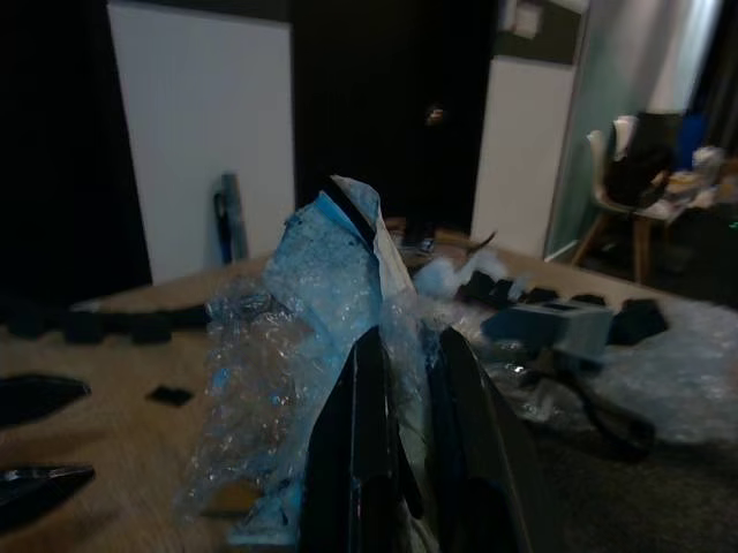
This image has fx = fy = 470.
What distance is pixel 624,316 from the camera at, in centimeters?
24.4
Please tell me the depth of pixel 329,536 as seen from the camera. Measure in centimeters.
6.3
Tell me the distance between pixel 191,119 and pixel 329,536. Measure in centimeters.
88.1
So how far away from us is pixel 175,77 in this picture, in centimeters?
79.1
how far away is pixel 430,328 from the camera in this shot
Measure in centimeters.
10.0
What's the distance to pixel 227,247 from the camera position, in centimeters?
93.0
